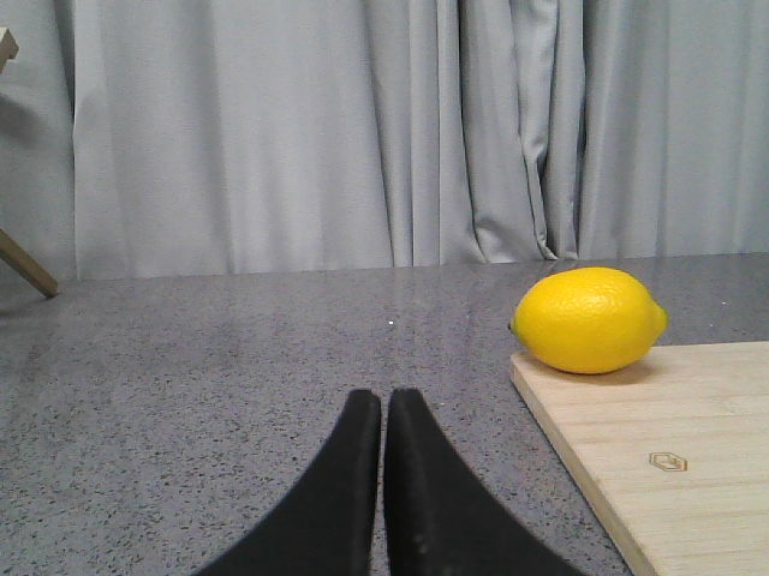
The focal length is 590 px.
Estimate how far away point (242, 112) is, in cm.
70.7
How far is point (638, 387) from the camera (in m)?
0.36
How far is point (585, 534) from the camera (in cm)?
26.5
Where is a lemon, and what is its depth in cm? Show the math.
Location: (588, 319)
Endpoints: (545, 364), (633, 276)
Apparent size = √((633 - 545)² + (364 - 276)²) = 124 px
Real size ≈ 7.5 cm
Depth = focal length · real size / apparent size = 590 · 7.5 / 124 = 35.7 cm
